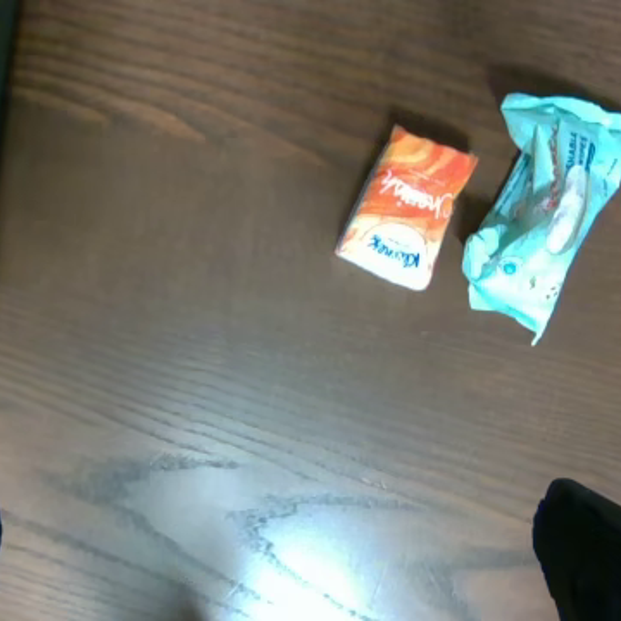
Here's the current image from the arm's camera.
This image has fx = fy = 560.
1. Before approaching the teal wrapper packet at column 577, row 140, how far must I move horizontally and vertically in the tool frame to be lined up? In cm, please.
Right 15.2 centimeters, up 2.8 centimeters
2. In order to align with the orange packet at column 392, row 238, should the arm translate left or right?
Right
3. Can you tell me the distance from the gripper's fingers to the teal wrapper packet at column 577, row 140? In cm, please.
Roughly 26.0 centimeters
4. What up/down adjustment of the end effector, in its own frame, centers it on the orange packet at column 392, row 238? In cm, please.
Down 2.0 centimeters
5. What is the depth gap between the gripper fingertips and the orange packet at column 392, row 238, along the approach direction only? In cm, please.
Roughly 20.3 centimeters
